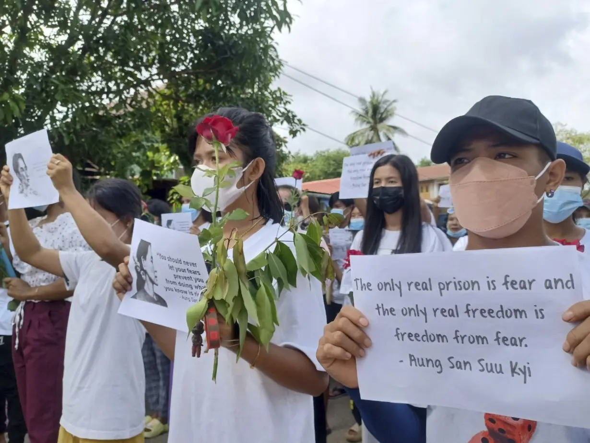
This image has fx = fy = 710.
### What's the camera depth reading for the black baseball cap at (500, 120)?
3.8 ft.

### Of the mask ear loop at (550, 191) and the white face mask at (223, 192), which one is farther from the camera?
The white face mask.

